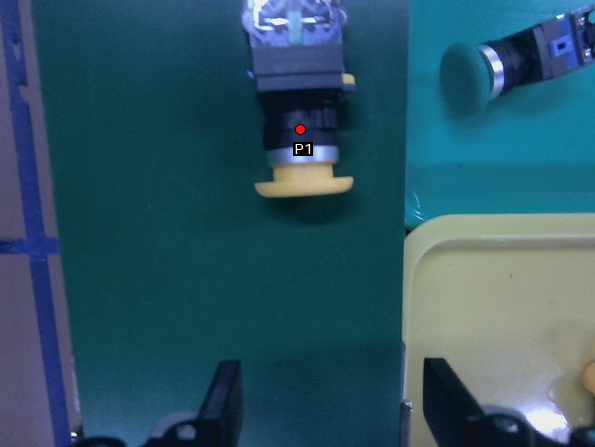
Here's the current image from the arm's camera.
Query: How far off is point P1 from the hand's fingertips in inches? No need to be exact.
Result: 4
